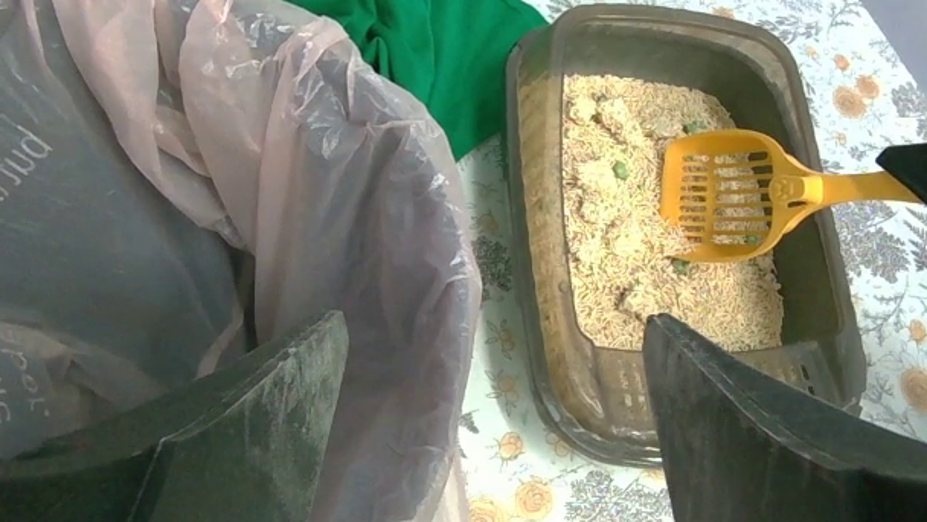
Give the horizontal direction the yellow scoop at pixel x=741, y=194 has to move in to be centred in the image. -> left
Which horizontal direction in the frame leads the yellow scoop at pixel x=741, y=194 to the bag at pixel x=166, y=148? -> left
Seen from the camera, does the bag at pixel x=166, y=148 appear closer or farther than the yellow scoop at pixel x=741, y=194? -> closer
